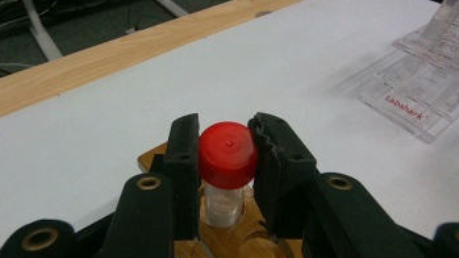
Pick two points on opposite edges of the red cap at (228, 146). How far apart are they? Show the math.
Physical size ≈ 2.0 cm
Edges: (228, 123), (228, 188)
Apparent size = 188 − 123 = 65 px
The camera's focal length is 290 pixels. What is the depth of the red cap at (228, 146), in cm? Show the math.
Depth = focal length × physical size ÷ apparent size = 290 × 2.0 ÷ 65 = 8.9 cm
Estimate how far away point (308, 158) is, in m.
0.073
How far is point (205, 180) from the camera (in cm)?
8.8
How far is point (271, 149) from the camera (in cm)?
7.8
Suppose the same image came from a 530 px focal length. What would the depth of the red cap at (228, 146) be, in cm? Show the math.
Depth = focal length × physical size ÷ apparent size = 530 × 2.0 ÷ 65 = 16.3 cm
